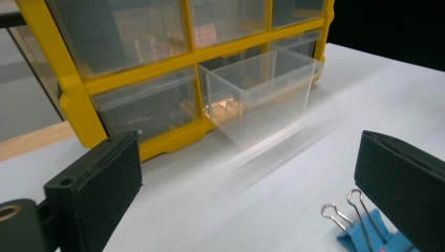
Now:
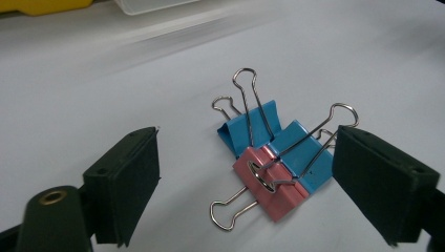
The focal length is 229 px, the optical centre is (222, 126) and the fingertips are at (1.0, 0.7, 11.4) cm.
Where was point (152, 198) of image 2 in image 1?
out of view
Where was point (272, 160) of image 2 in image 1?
out of view
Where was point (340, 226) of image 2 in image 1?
out of view
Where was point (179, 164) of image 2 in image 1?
out of view
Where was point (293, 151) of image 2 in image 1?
out of view
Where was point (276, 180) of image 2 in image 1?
out of view
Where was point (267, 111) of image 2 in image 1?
[374, 218]
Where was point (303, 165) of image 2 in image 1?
out of view
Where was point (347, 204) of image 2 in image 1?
out of view
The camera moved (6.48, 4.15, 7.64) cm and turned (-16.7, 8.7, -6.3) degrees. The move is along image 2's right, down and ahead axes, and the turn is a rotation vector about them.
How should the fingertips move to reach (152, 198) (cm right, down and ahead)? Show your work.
Same point in image 1: out of view, so can't triangulate
Depth by eye ≈ 13.3 cm
Right of the camera = (x - centre x) × depth / focal length = (152 - 222) × 13.3 / 229 = -4.1 cm
Down from the camera = (y - centre y) × depth / focal length = (198 - 126) × 13.3 / 229 = 4.2 cm
Offset = (right, down, depth) - fingertips = (-4.1, 4.2, 13.3) - (1.0, 0.7, 11.4) = (-5.1, 3.5, 1.9) cm
Between the fingers? no
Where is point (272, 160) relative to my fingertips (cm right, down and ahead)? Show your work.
Same point in image 1: out of view, so can't triangulate
Depth by eye ≈ 14.8 cm
Right of the camera = (x - centre x) × depth / focal length = (272 - 222) × 14.8 / 229 = 3.2 cm
Down from the camera = (y - centre y) × depth / focal length = (160 - 126) × 14.8 / 229 = 2.2 cm
Offset = (right, down, depth) - fingertips = (3.2, 2.2, 14.8) - (1.0, 0.7, 11.4) = (2.2, 1.5, 3.4) cm
Between the fingers? no
